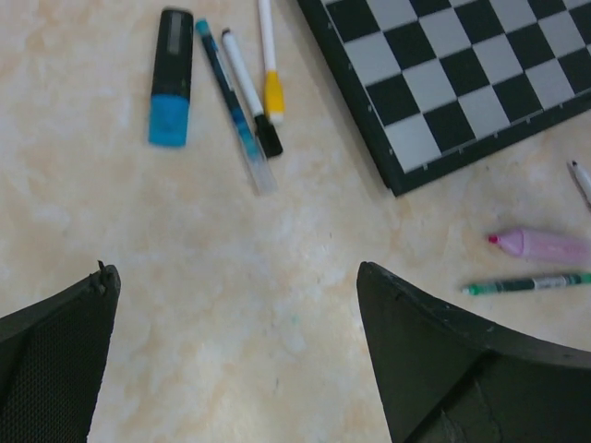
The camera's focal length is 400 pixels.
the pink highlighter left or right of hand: right
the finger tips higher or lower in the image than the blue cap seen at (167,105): lower
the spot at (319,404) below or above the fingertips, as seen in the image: below
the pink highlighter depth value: 31.2 cm
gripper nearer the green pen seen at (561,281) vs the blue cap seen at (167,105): the blue cap
